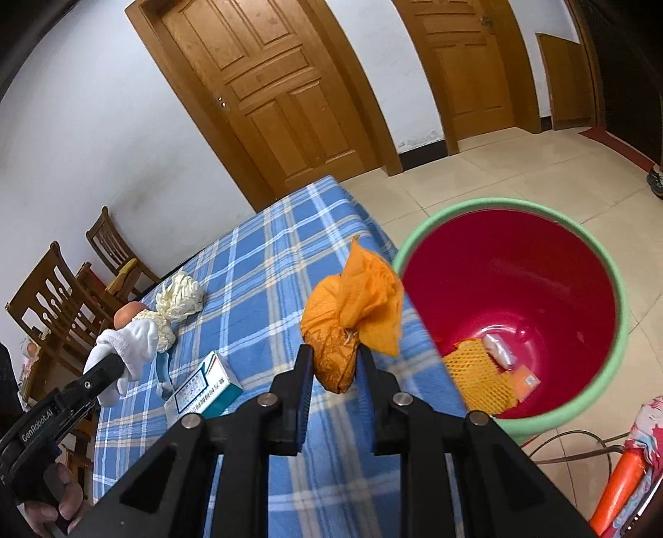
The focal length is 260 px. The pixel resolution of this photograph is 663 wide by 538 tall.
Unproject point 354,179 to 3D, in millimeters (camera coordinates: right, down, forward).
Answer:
(153, -755, 1656)

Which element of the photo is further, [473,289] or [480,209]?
[473,289]

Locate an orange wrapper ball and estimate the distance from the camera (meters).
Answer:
(352,319), 0.103 meters

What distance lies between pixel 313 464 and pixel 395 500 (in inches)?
2.27

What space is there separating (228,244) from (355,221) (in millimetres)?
241

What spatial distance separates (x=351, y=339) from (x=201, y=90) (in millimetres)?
1733

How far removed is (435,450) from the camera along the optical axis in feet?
0.179

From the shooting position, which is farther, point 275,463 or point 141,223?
point 141,223

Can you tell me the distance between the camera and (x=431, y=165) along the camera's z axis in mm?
1395

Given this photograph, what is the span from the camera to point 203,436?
61mm

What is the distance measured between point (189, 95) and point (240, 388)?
5.136 feet

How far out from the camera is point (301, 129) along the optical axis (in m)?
1.418

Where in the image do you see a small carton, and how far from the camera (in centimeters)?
(205,389), 19.0 centimeters

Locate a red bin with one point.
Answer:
(622, 315)

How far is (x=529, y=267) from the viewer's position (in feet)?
0.859

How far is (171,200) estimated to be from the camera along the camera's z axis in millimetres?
1370

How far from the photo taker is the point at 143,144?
1055mm

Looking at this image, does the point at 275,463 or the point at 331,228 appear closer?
the point at 275,463

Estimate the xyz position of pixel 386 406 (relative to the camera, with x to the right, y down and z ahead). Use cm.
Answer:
(1.8, 4.0, 7.7)

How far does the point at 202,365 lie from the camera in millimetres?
211
